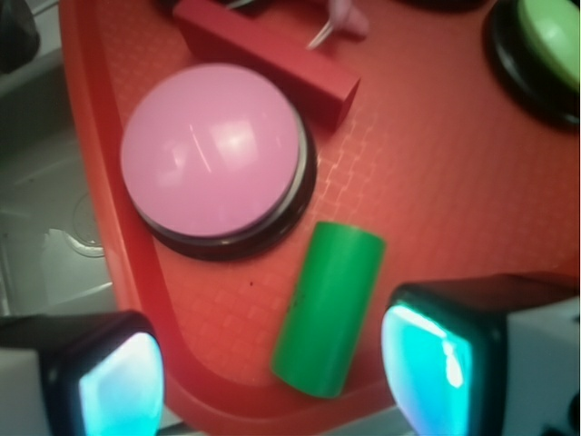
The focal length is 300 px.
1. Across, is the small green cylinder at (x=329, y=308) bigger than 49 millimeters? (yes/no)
no
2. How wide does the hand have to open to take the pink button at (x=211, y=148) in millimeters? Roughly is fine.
69 millimeters
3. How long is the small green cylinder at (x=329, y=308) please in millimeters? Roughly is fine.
64 millimeters
